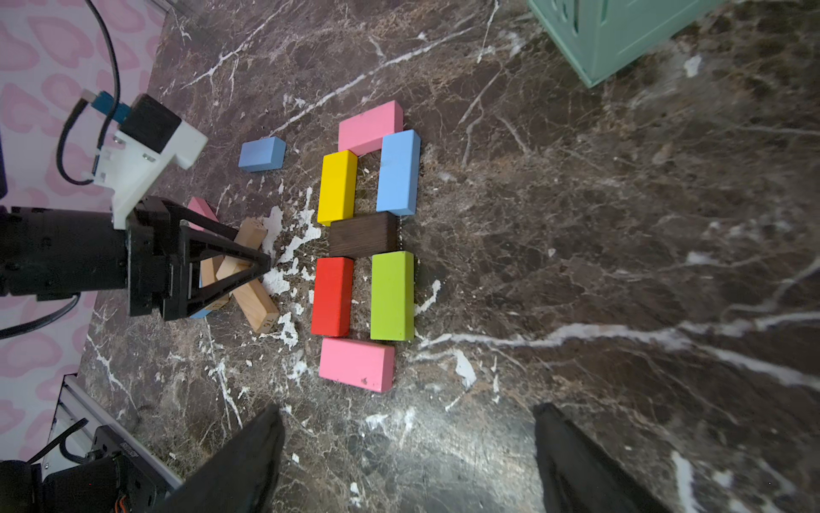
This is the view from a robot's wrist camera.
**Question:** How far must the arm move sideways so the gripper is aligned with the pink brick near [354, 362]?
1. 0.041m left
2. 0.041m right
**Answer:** 1. 0.041m left

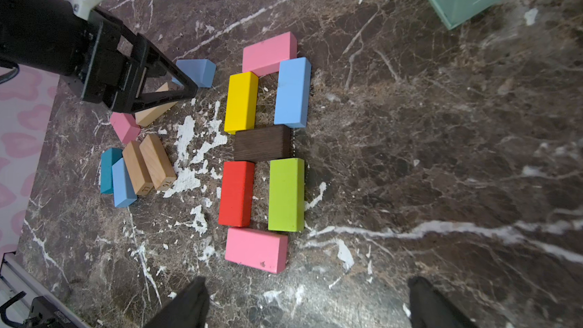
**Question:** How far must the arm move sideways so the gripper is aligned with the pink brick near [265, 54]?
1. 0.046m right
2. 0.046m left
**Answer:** 2. 0.046m left

